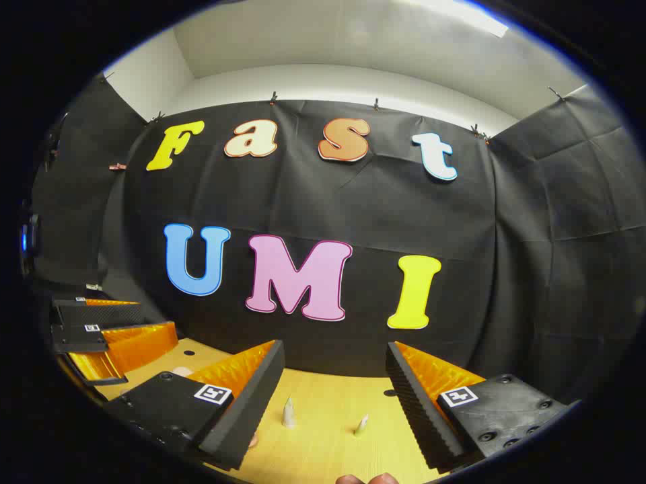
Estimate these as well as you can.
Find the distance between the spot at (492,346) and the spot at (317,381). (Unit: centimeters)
About 73.7 centimeters.

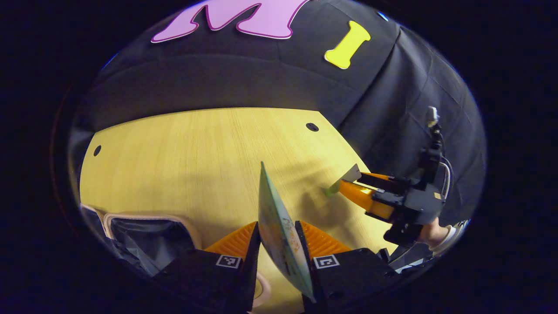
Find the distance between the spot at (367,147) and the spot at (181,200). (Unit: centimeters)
About 79.0 centimeters.

